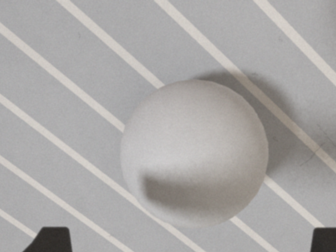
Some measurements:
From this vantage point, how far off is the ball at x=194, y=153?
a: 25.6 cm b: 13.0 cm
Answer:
b
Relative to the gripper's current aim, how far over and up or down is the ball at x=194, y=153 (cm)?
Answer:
0.1 cm right; 1.5 cm up.
